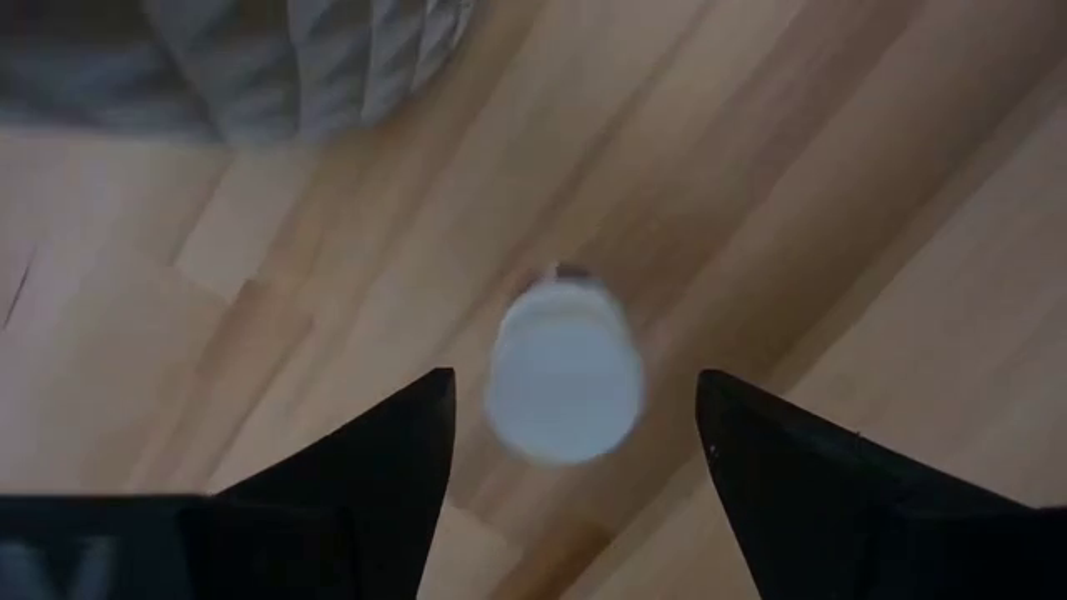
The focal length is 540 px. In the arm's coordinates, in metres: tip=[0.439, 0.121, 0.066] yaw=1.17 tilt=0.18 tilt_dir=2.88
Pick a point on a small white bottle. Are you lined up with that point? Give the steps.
Small white bottle: at (564, 392)
Going straight down, the gripper lands at: (585, 392)
Offset right in the picture ~ -0.004 m
Offset up in the picture ~ -0.001 m
Picture right, in the arm's axes = (cos(yaw), sin(yaw)) = (cos(1.17), sin(1.17)) = (0.390, 0.921)
Picture up, in the arm's axes = (-sin(yaw), cos(yaw)) = (-0.921, 0.390)
Move = offset right * picture right + offset up * picture up = -0.004 * (0.390, 0.921) + (-0.001) * (-0.921, 0.390) = (-0.001, -0.004) m
Goal = tip + move = (0.439, 0.121) + (-0.001, -0.004) = (0.438, 0.117) m
Distance to move = sqrt((-0.001)**2 + (-0.004)**2) = 0.004 m
Lined up (within 0.02 m)? 0.004 < 0.02, so yes
